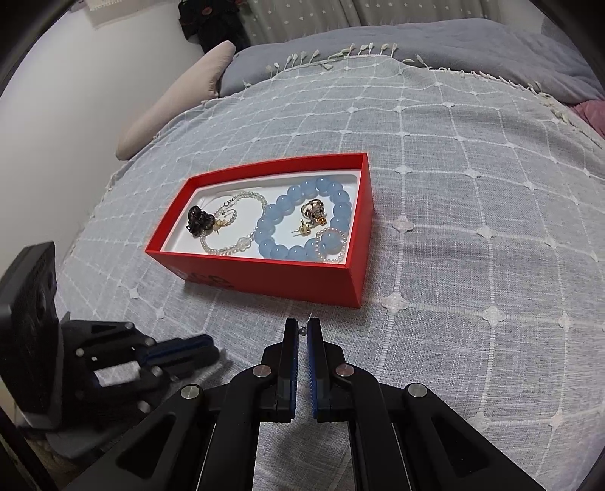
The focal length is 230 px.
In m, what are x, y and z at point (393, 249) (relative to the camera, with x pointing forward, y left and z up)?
(0.164, -0.066, 0.013)

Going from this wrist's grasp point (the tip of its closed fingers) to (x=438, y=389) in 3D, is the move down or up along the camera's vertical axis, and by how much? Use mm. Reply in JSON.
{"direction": "down", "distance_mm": 36}

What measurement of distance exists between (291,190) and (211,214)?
78mm

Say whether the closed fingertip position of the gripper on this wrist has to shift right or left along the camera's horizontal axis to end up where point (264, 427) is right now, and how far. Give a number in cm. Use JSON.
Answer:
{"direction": "left", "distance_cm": 2.8}

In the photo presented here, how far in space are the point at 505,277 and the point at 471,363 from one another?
2.67 inches

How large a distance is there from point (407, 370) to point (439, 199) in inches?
5.46

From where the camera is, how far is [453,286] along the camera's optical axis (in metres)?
0.14

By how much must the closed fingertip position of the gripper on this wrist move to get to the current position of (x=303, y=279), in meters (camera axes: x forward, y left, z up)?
(0.003, 0.002, 0.029)

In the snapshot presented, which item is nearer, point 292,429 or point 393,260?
point 292,429

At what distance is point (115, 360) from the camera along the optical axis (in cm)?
11.7

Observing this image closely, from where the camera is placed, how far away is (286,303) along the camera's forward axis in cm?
17.2

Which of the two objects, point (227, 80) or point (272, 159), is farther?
point (227, 80)

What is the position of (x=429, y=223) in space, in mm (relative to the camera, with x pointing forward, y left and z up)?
(164, -99, 34)

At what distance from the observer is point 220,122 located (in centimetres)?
45.9

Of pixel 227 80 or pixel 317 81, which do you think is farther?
pixel 227 80

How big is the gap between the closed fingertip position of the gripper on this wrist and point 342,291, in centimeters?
3.1

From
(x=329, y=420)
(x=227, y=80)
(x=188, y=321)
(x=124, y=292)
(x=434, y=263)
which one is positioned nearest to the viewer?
(x=329, y=420)

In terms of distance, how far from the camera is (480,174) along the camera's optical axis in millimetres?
166

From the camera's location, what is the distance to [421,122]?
0.23m

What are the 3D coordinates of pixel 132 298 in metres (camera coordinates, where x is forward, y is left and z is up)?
(0.242, 0.222, -0.042)

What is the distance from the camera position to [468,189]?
6.45 inches

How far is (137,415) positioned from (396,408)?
0.13m

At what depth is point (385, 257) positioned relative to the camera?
16.3 cm

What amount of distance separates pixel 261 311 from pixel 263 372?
10.0cm

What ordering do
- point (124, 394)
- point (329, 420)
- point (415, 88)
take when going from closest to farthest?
point (329, 420) → point (124, 394) → point (415, 88)

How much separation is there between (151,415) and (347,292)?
11.4 cm

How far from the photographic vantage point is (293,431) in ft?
0.40
